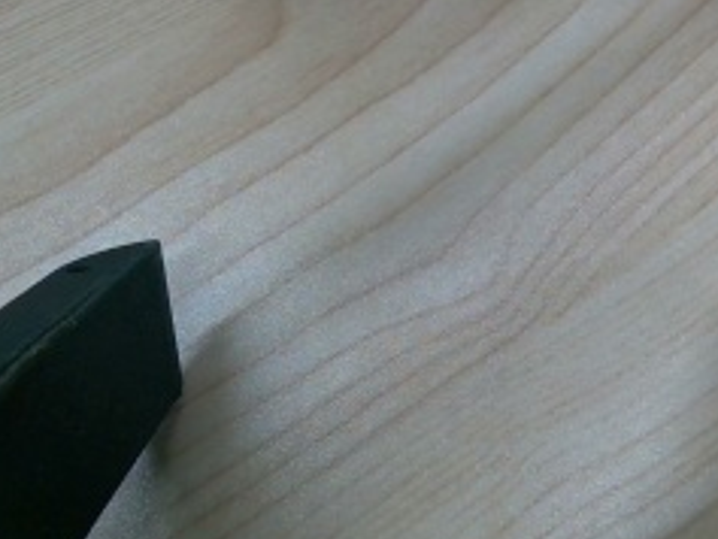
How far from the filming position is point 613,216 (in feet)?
0.346

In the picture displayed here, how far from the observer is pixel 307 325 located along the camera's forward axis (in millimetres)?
104

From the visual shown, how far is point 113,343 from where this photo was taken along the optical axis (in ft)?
0.251

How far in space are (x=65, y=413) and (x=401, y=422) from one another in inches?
1.76

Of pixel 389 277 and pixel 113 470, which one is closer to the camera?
pixel 113 470

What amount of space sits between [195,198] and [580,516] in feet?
0.257

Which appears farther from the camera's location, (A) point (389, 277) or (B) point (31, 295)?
(A) point (389, 277)

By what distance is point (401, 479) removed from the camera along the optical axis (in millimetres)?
93

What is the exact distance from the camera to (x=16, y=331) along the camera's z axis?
0.228 feet

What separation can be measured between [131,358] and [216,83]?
6.2 cm

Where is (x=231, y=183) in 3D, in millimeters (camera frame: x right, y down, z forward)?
(-21, -15, 114)

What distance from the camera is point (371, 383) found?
9.9 centimetres

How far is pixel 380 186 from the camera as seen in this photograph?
0.112m

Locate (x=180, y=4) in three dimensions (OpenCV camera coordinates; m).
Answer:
(-0.035, -0.052, 0.133)

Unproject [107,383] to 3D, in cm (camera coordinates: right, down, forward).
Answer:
(-2.7, 1.3, 7.6)

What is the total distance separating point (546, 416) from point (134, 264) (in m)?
0.059

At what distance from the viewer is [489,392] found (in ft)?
0.315

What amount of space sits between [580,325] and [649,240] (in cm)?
1.9

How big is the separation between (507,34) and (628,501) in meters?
0.084

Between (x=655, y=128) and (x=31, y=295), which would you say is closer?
(x=31, y=295)

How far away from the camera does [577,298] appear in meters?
0.100
